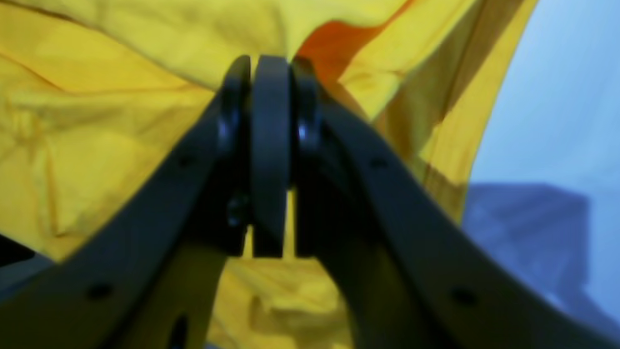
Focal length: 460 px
> Give the depth of the point at (494, 57) relative to the camera.
18.1 cm.
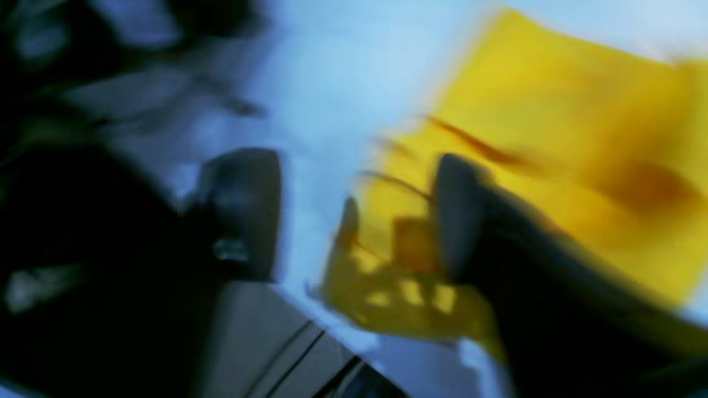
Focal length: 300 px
> Give the depth of the point at (703, 155) relative to the camera.
17.3 cm.
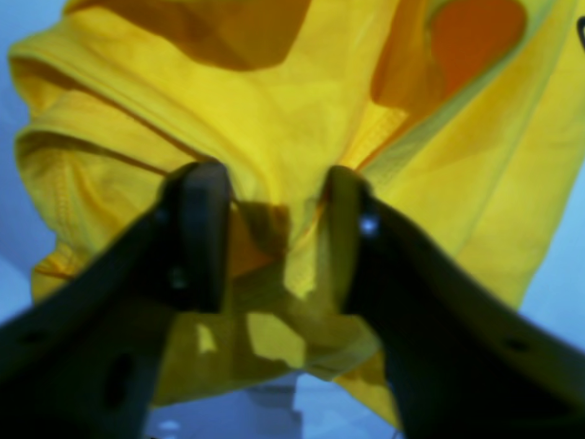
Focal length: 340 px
> Give the depth of the point at (571, 239) relative to the camera.
18.9 cm.
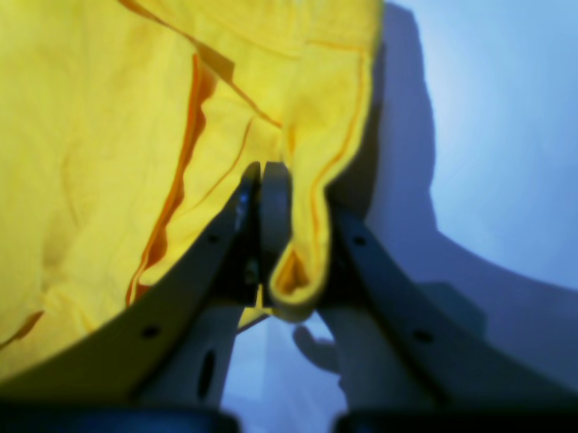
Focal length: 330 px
> Give the depth of the point at (233, 226) relative to the camera.
8.7 cm.
